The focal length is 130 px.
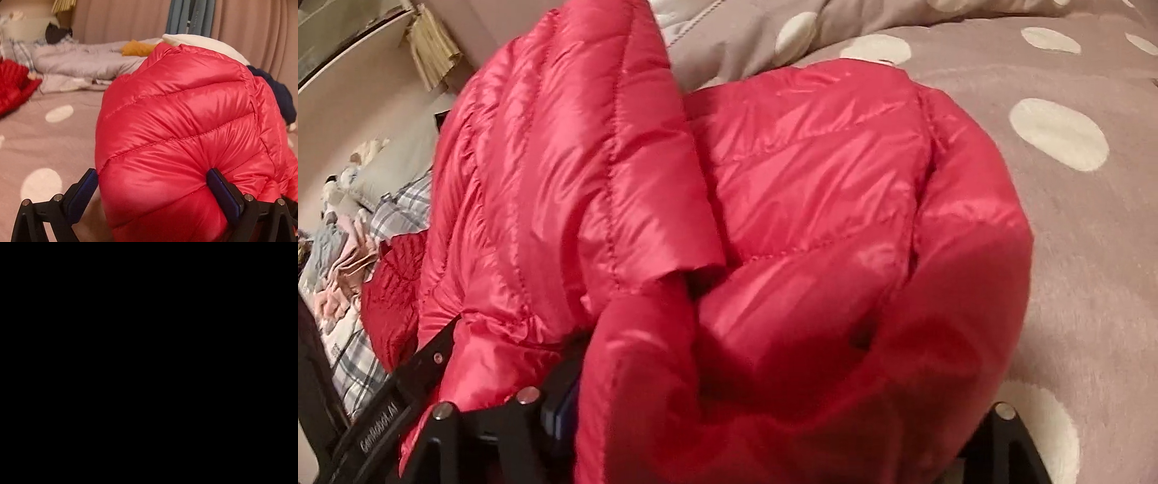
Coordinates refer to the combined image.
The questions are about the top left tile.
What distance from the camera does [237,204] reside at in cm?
5.6

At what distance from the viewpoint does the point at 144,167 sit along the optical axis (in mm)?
85

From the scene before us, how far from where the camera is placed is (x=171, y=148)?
94 mm

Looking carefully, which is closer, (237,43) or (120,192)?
(120,192)

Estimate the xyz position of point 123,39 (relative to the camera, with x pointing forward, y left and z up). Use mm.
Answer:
(1094, 247, 778)

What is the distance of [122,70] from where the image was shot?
412mm

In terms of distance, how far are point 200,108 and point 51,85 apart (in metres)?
0.47

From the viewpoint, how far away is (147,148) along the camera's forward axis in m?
0.09

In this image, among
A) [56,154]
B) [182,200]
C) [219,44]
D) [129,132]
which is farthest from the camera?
[219,44]

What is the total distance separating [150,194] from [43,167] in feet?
0.50

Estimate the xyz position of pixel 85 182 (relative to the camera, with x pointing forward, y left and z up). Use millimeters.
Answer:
(83, 47, -44)

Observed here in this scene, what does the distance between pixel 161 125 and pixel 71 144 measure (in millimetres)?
149

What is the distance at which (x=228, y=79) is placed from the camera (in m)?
0.12

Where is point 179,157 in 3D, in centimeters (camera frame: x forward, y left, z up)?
(9.2, -2.2, -2.6)

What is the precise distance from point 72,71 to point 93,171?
509 millimetres

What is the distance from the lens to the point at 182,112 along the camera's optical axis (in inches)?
4.01

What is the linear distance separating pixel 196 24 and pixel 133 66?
36.66 inches

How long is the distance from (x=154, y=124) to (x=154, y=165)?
0.03m

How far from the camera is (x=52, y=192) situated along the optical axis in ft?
0.34

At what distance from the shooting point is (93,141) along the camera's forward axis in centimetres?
18.7

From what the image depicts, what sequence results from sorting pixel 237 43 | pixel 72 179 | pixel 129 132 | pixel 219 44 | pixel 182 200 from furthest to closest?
1. pixel 237 43
2. pixel 219 44
3. pixel 72 179
4. pixel 129 132
5. pixel 182 200

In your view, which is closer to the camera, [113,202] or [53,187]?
[113,202]
